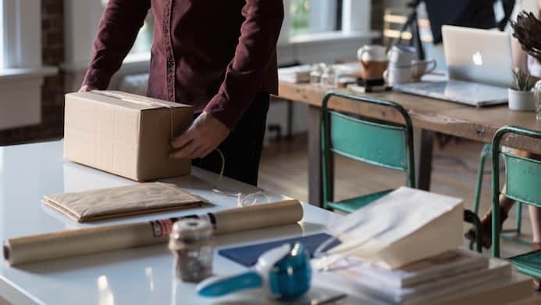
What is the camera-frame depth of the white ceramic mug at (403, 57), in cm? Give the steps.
Opposite edges: (387, 56), (416, 56)
Actual size across the view ~ 11.5 cm
Size in the image = 416 - 387 = 29 px
Focal length ~ 930 px
Depth = focal length * actual size / size in the image = 930 * 11.5 / 29 = 368.8 cm
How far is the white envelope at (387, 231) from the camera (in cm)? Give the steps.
Opposite edges: (338, 220), (460, 246)
Actual size across the view ~ 20.9 cm
Size in the image = sqrt((460 - 338)**2 + (246 - 220)**2) = 125 px
Depth = focal length * actual size / size in the image = 930 * 20.9 / 125 = 155.5 cm
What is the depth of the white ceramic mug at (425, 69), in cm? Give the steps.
Opposite edges: (411, 66), (436, 66)
Actual size across the view ~ 10.1 cm
Size in the image = 436 - 411 = 25 px
Depth = focal length * actual size / size in the image = 930 * 10.1 / 25 = 375.7 cm
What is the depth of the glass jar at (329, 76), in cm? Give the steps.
Opposite edges: (329, 66), (329, 86)
Actual size across the view ~ 7.9 cm
Size in the image = 86 - 66 = 20 px
Depth = focal length * actual size / size in the image = 930 * 7.9 / 20 = 367.4 cm
